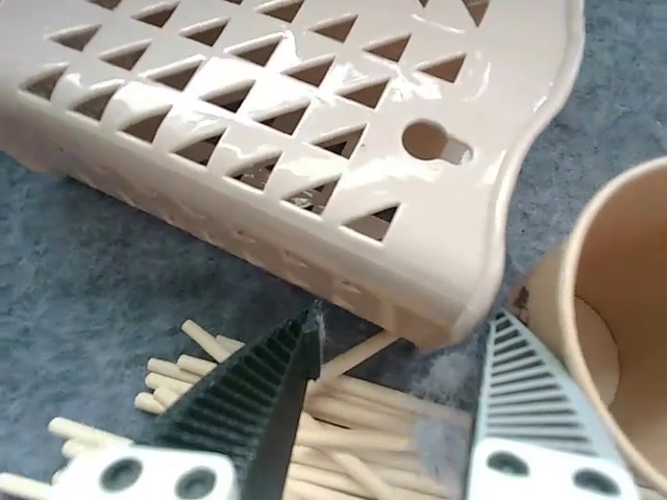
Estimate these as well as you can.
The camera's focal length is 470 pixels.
Between point (441, 264) and point (646, 420), the one that comes first in depth is point (441, 264).
The straight-line distance between point (653, 324) and point (34, 358) is 21.9cm.
As far as I can tell, point (595, 416) is 8.4cm from the camera.
As far as I can tell, point (377, 126) is 12.7cm from the camera.
The range from the camera to point (126, 356) is 17.7cm.
The z-distance from the camera to point (34, 358) is 17.5cm.
The camera sees point (653, 324) at a depth of 15.8cm.
